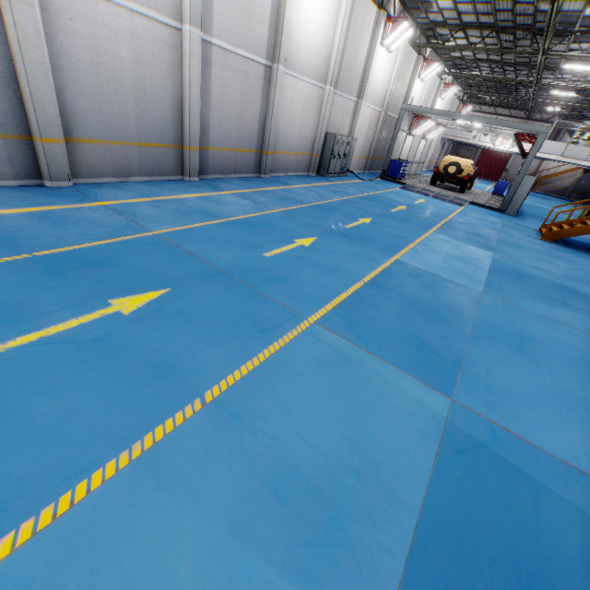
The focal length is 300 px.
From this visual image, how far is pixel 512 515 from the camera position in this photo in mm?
2502

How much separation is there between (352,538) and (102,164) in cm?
983

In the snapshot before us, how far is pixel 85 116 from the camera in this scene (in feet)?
24.1

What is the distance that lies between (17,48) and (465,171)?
22316 mm

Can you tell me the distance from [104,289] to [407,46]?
2451cm

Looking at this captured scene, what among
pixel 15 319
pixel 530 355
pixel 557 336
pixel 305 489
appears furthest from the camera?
pixel 557 336

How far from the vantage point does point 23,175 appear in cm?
689

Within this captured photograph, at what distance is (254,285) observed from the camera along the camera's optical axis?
4.99m

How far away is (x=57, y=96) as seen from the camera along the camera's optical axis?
267 inches

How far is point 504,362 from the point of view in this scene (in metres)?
4.41

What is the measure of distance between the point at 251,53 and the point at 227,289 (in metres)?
10.1

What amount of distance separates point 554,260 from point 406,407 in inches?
420

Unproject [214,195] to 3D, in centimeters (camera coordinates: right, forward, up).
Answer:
(-253, 923, 310)

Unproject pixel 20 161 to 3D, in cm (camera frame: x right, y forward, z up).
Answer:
(-627, 675, 305)

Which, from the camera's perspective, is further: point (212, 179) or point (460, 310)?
point (212, 179)

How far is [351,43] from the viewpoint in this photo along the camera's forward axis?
47.8ft

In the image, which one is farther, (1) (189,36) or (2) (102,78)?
(1) (189,36)

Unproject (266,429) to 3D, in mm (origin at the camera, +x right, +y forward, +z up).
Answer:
(-264, 2766, -1257)

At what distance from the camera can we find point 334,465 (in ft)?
8.50

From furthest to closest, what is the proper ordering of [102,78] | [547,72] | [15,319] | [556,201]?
[556,201] → [547,72] → [102,78] → [15,319]

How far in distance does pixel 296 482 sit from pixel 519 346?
4516 mm

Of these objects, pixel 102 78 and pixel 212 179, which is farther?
pixel 212 179

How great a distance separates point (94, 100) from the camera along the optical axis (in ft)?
24.1
